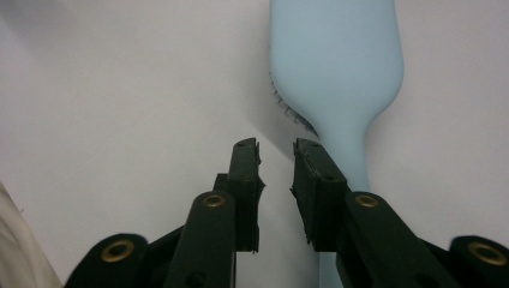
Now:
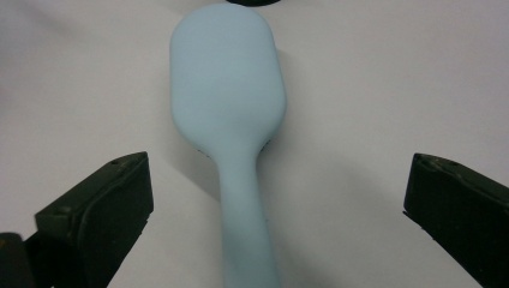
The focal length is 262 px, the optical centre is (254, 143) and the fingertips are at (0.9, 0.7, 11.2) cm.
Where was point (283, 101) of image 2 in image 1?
[401, 74]
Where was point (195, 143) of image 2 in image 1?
[297, 107]
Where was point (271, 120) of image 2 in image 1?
[386, 94]
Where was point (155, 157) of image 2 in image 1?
[230, 106]
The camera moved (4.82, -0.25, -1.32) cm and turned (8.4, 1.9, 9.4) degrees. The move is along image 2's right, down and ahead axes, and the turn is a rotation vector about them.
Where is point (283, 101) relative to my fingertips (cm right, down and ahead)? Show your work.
Same point in image 1: (401, 74)
Lens distortion: small
Without the rotation = (401, 74) rotated by (-8.4, -1.9, -9.4) degrees = (376, 93)
Shift in x = 376 - 283 = 93 px
Pixels from centre = 376 - 254 = 122 px
Depth = (focal length × move right - pixels from centre × move ahead) / shift = (262 × 4.82 - 122 × (-1.32)) / 93 = (1262.84 - (-161.04)) / 93 = 1423.88 / 93 = 15.3 cm
Right of the camera = (x - centre x) × depth / focal length = (283 - 254) × 15.3 / 262 = 1.7 cm
Down from the camera = (y - centre y) × depth / focal length = (101 - 143) × 15.3 / 262 = -2.5 cm
From the fingertips = (right, down, depth) - fingertips = (1.7, -2.5, 15.3) - (0.9, 0.7, 11.2) = (0.8, -3.2, 4.1) cm
Would the fingertips close on that exact spot? no
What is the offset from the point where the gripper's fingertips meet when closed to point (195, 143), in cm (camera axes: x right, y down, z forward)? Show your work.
Same point in image 1: (297, 107)
Lens distortion: small
Without the rotation = (297, 107) rotated by (-8.4, -1.9, -9.4) degrees = (284, 140)
Shift in x = 284 - 195 = 89 px
Pixels from centre = 284 - 254 = 30 px
Depth = (focal length × move right - pixels from centre × move ahead) / shift = (262 × 4.82 - 30 × (-1.32)) / 89 = (1262.84 - (-39.6)) / 89 = 1302.44 / 89 = 14.6 cm
Right of the camera = (x - centre x) × depth / focal length = (195 - 254) × 14.6 / 262 = -3.3 cm
Down from the camera = (y - centre y) × depth / focal length = (143 - 143) × 14.6 / 262 = 0.0 cm
From the fingertips = (right, down, depth) - fingertips = (-3.3, 0.0, 14.6) - (0.9, 0.7, 11.2) = (-4.2, -0.7, 3.4) cm
Would the fingertips close on that exact spot? no
